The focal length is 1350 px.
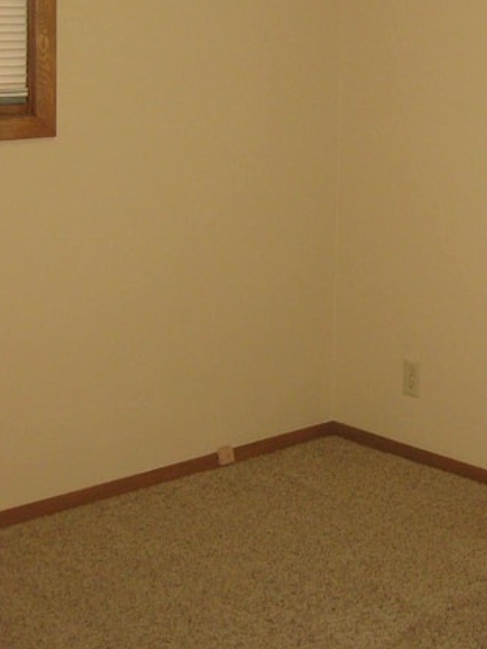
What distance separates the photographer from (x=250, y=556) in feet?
13.1

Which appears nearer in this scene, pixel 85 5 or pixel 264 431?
pixel 85 5

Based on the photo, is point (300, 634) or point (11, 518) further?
point (11, 518)

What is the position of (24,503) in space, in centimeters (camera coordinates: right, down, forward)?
(-67, 54, 423)

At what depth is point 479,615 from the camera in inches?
143

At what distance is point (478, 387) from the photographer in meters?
4.52

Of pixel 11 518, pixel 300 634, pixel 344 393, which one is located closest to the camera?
pixel 300 634

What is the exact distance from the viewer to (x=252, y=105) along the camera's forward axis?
14.9 feet

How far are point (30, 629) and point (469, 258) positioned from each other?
6.13ft

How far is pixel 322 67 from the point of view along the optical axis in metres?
4.73

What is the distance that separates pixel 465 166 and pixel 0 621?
2.04 meters

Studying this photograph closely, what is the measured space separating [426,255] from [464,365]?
40cm

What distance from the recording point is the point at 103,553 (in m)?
4.00

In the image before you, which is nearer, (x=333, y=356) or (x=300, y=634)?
(x=300, y=634)

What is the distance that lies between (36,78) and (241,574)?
1561 millimetres

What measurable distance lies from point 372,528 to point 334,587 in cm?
43

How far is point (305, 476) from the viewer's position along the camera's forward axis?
461 cm

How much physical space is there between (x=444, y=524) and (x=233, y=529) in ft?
2.13

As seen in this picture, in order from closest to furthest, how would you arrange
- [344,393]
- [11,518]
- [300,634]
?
[300,634] → [11,518] → [344,393]

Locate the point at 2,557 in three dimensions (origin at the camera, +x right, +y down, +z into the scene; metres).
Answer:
(-0.68, 0.66, 3.97)

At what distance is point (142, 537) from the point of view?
412cm

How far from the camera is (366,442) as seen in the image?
194 inches

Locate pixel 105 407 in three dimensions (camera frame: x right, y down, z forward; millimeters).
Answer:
(-440, 264, 4384)
